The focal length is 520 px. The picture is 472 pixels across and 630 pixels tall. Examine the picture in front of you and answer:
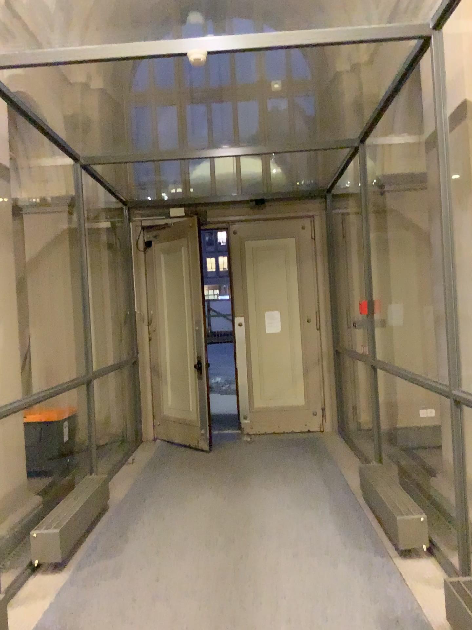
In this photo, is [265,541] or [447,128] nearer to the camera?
[447,128]

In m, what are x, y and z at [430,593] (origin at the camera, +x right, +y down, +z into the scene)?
(1.07, 1.56, 2.86)

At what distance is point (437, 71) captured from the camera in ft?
10.0

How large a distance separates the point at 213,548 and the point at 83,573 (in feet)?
2.80

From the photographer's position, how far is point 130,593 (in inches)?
120

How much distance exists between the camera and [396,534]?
3.42 meters

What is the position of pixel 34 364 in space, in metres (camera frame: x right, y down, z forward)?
(-1.78, 0.50, 4.64)

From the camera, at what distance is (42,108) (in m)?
3.84

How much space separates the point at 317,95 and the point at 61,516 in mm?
3610

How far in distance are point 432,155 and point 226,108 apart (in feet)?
6.19

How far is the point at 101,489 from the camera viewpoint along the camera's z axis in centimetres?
424

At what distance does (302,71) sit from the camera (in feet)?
11.8

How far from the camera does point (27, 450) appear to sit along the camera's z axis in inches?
188

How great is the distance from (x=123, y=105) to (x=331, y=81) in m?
1.58

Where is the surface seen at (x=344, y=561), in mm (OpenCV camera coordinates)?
(693, 1603, 3314)

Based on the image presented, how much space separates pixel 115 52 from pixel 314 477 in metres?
3.89

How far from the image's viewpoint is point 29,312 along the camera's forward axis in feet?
14.9

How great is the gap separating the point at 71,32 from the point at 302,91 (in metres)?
1.71

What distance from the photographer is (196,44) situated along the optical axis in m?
3.01
